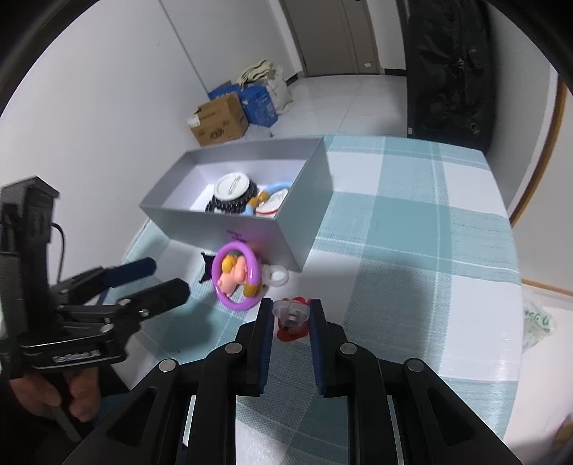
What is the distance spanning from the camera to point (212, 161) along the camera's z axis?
0.241m

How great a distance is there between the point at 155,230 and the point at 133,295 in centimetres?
19.2

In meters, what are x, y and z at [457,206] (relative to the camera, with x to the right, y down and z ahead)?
(0.155, -0.039, 0.160)

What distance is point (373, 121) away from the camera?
1049 millimetres

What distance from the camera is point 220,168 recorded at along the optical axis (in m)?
0.246

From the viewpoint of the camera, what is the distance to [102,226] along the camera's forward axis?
714 millimetres

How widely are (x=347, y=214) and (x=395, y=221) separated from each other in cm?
4.3

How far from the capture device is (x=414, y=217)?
17.0 cm

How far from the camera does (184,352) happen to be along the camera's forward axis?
15.5 cm

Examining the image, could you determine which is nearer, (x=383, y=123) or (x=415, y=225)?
(x=415, y=225)

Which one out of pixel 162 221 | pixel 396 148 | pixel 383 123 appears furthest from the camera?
pixel 383 123

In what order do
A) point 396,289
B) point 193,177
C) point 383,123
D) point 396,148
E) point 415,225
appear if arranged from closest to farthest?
point 396,289, point 415,225, point 396,148, point 193,177, point 383,123

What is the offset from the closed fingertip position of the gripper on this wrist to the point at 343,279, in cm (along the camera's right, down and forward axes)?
(3.7, -1.4, 3.0)

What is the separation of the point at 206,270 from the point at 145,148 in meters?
1.045

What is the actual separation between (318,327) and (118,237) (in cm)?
109.9

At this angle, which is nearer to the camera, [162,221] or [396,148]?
[162,221]

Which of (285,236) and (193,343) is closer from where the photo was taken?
(285,236)

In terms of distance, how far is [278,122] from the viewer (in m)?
1.305

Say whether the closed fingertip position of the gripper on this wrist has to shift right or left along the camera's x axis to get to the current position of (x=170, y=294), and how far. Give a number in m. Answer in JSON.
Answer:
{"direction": "left", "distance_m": 0.079}

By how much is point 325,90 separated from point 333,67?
2.060 ft

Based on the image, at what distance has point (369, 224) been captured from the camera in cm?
17.9

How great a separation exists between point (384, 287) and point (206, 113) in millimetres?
1148

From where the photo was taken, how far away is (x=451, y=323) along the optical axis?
11.3 cm

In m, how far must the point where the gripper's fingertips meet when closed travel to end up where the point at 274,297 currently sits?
0.040

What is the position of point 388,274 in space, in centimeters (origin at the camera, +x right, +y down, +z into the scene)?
(7.0, 1.9, 15.0)

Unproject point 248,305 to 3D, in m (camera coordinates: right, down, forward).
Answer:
(-0.033, 0.043, 0.161)

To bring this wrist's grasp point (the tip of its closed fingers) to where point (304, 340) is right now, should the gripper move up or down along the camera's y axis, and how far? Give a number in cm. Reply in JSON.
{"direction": "down", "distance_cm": 2.6}
